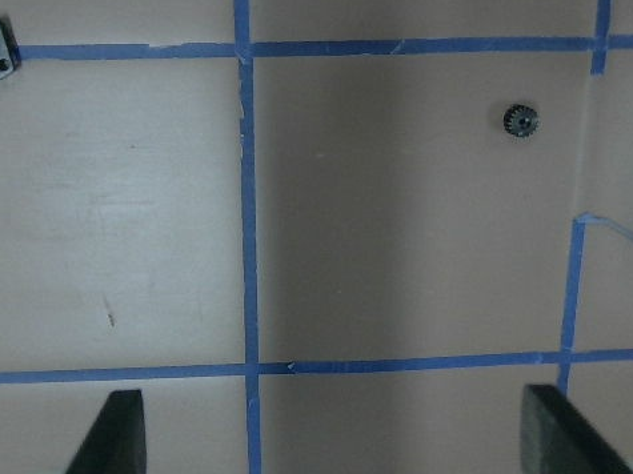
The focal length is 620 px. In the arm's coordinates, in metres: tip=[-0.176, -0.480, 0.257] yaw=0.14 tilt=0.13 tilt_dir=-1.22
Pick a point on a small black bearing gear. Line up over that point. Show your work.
Small black bearing gear: pixel (521, 121)
Going straight down, the gripper lands at: (287, 169)
Offset right in the image ≈ 0.161 m
Offset up in the image ≈ 0.031 m
Image right, in the arm's axes = (cos(yaw), sin(yaw)) = (cos(0.14), sin(0.14)) = (0.990, 0.140)
Image up, in the arm's axes = (-sin(yaw), cos(yaw)) = (-0.140, 0.990)
Move = offset right × image right + offset up × image up = 0.161 × (0.990, 0.140) + 0.031 × (-0.140, 0.990) = (0.155, 0.053) m
Target = tip + move = (-0.176, -0.480) + (0.155, 0.053) = (-0.021, -0.427) m
Length of the move = √(0.155² + 0.053²) = 0.164 m
Lined up to begin with (within 0.02 m)? 0.164 ≥ 0.02, so no
